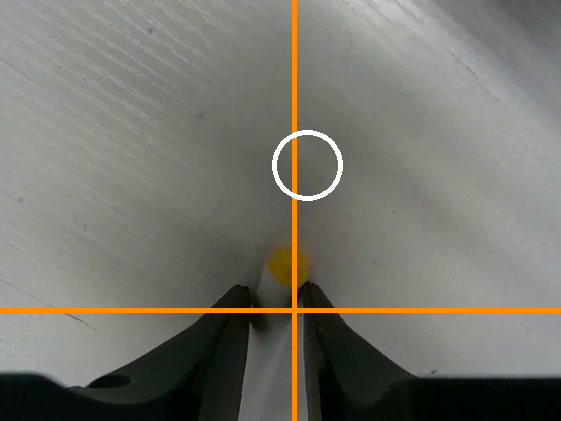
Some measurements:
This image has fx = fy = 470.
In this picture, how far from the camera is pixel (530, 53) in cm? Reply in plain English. The depth is 11.8 cm.
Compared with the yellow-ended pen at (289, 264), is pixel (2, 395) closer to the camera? yes
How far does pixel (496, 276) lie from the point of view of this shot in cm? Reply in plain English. It's about 14.3 cm away.
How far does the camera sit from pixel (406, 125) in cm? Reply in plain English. Its depth is about 12.6 cm.
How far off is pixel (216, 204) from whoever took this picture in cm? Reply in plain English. Approximately 13.6 cm.
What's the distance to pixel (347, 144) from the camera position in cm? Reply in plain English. 12.8 cm or so.
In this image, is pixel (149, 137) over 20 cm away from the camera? no
